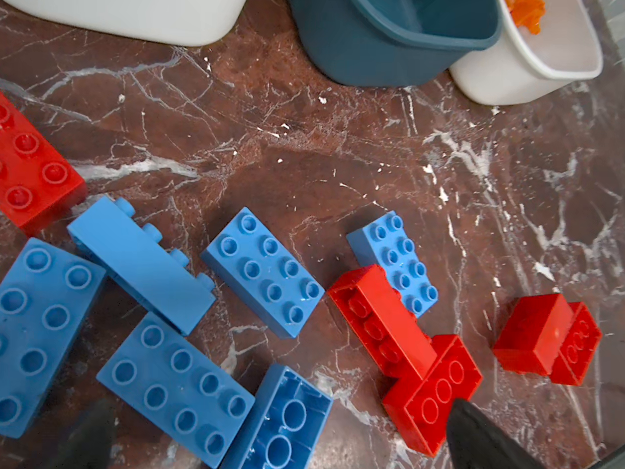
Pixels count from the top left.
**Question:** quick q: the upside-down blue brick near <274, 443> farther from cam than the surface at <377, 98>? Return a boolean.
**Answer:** false

